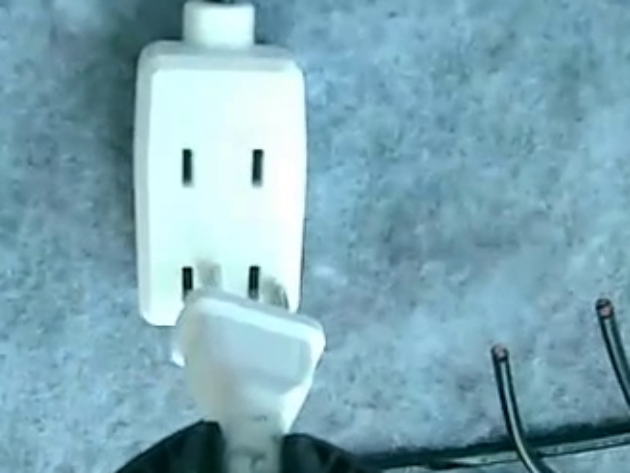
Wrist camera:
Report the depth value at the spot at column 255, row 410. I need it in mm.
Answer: Roughly 123 mm
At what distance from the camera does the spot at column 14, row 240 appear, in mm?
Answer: Roughly 166 mm
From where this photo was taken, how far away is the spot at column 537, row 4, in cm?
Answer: Roughly 16.2 cm
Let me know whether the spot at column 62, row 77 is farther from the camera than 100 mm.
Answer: Yes
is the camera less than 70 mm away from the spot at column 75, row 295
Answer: No
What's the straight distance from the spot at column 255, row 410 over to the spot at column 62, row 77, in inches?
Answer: Roughly 2.9 in
